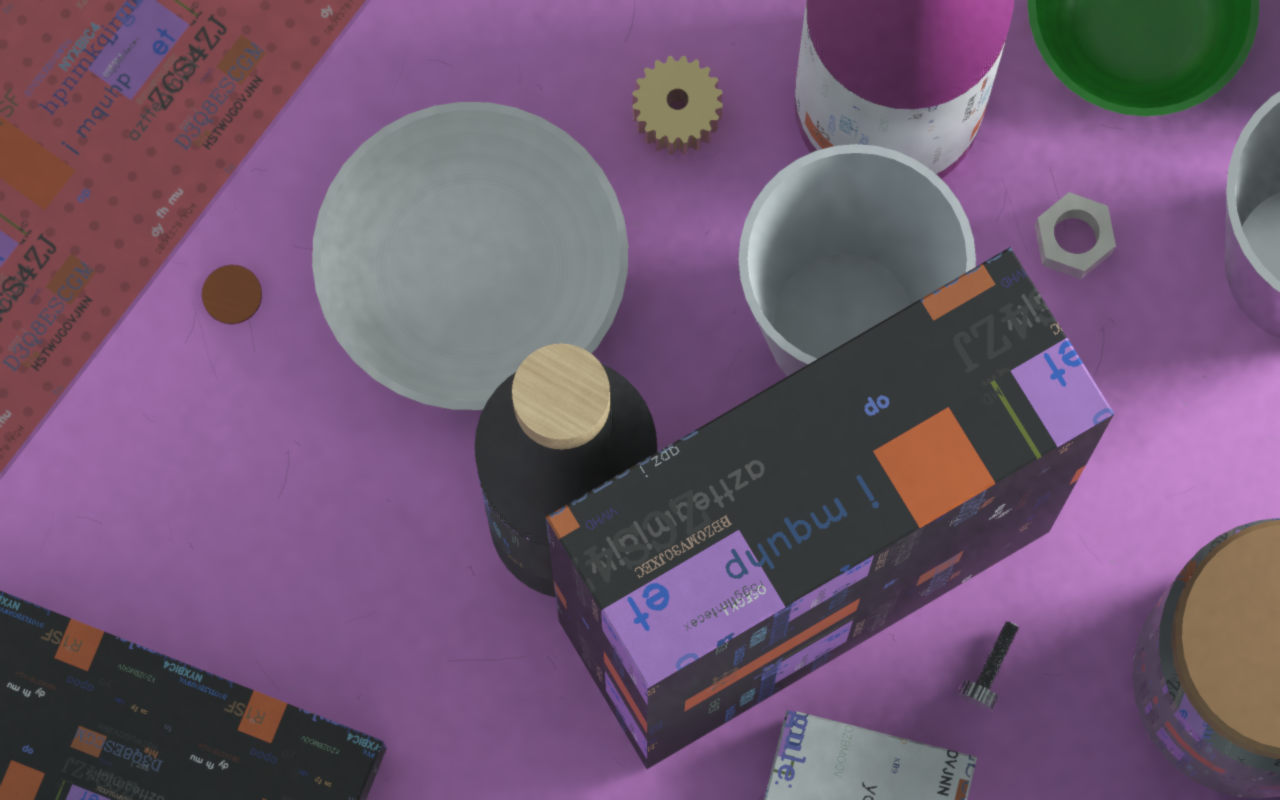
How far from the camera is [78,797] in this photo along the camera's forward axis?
155.7 centimetres

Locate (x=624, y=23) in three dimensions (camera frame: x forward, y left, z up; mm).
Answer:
(1635, 6, 138)

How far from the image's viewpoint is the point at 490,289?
1612 millimetres

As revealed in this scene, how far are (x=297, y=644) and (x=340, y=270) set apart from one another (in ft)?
0.44

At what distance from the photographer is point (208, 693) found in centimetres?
156.4

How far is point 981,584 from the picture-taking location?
62.80 inches

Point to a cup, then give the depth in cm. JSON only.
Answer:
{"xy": [847, 247], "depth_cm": 160.7}

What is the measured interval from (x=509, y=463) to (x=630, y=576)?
3.39 inches

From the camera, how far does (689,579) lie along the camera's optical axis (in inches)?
53.84

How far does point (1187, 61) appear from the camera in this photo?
1.63 metres

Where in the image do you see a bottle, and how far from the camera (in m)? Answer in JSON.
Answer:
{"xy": [553, 449], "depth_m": 1.392}

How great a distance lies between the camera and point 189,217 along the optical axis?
256.3 centimetres

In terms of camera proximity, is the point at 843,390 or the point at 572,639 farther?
the point at 572,639

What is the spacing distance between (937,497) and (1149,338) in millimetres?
262

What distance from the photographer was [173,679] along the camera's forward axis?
5.136 ft

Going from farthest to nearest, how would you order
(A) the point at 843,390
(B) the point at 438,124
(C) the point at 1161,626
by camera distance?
1. (B) the point at 438,124
2. (C) the point at 1161,626
3. (A) the point at 843,390

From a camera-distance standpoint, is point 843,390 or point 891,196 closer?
point 843,390

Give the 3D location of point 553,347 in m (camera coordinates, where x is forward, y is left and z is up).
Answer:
(1.376, 0.027, 0.016)

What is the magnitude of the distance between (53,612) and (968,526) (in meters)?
0.34
